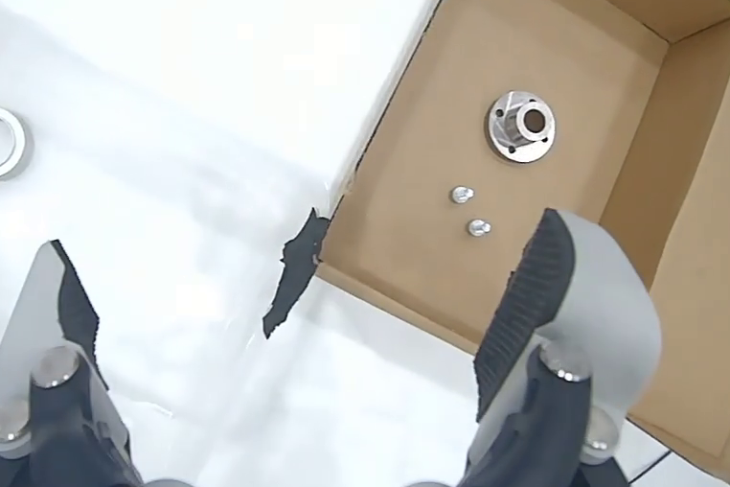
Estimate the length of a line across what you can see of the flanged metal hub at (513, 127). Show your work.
Actual size ≈ 5.3 cm
Endpoints: (486, 127), (555, 127)
Size in the image = 555 − 486 = 69 px
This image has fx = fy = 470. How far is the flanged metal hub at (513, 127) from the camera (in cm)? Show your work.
Depth = focal length × actual size / size in the image = 470 × 5.3 / 69 = 36.1 cm
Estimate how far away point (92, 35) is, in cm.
33.5
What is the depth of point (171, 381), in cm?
32.7
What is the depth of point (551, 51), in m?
0.377
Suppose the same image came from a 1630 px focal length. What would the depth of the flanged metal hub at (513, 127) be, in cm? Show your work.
Depth = focal length × actual size / size in the image = 1630 × 5.3 / 69 = 125.2 cm
